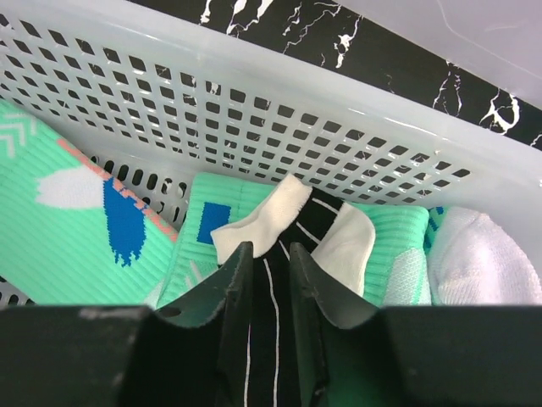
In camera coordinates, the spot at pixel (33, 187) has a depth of 0.189 meters.
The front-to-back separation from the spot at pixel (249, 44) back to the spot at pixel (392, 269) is 0.039 meters.
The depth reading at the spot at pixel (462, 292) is 0.142 meters.
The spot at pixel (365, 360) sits 0.048 meters from the camera.
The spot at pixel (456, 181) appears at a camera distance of 0.155 meters.
